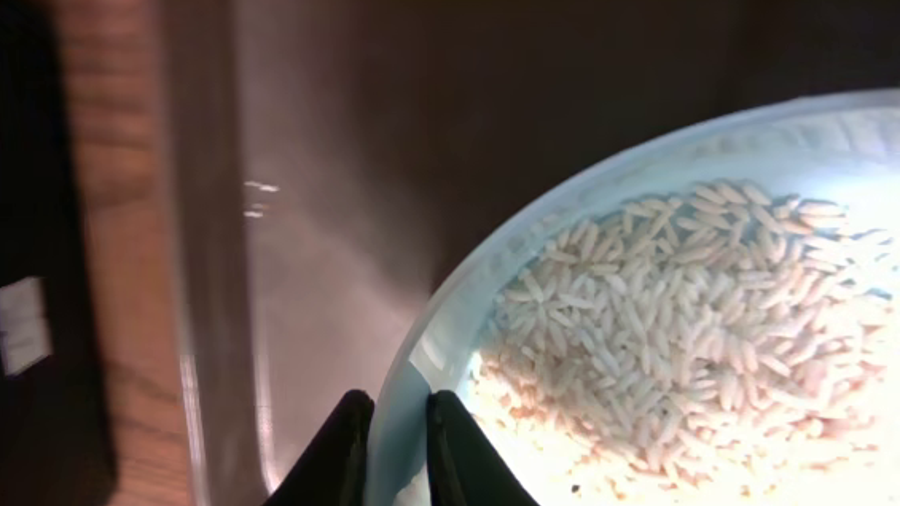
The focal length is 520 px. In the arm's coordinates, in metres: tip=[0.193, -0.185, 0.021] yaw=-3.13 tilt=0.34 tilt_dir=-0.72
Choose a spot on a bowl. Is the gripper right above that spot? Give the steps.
Bowl: pixel (813, 147)
Going straight down, the gripper lands at: (388, 418)
Gap right in the picture ≈ 0.068 m
Gap up in the picture ≈ 0.050 m
Picture right, in the arm's axes = (cos(yaw), sin(yaw)) = (cos(-3.13), sin(-3.13)) = (-1.000, -0.012)
Picture up, in the arm's axes = (-sin(yaw), cos(yaw)) = (0.012, -1.000)
Move = gap right × picture right + gap up × picture up = 0.068 × (-1.000, -0.012) + 0.050 × (0.012, -1.000) = (-0.067, -0.051) m
New position = tip + move = (0.193, -0.185) + (-0.067, -0.051) = (0.126, -0.236) m
Distance to move = √((-0.067)² + (-0.051)²) = 0.084 m
Lined up (within 0.02 m)? 0.084 ≥ 0.02, so no
